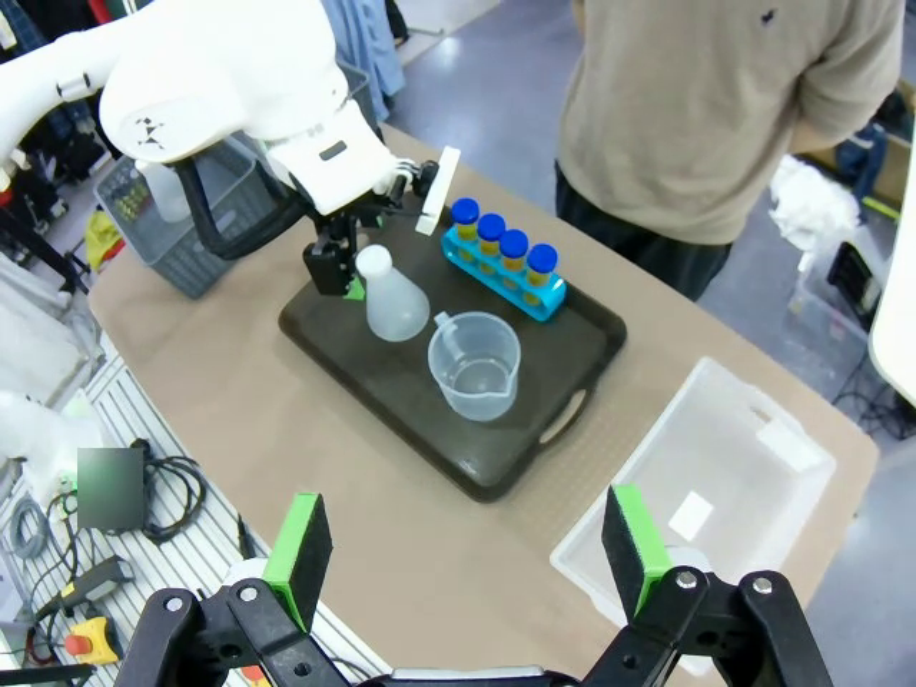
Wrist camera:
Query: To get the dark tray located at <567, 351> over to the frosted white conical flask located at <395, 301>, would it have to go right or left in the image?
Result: left
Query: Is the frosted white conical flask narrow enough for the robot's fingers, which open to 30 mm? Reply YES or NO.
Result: NO
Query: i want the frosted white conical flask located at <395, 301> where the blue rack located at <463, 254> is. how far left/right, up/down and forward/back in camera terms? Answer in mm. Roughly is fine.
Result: right 81, up 68, forward 60
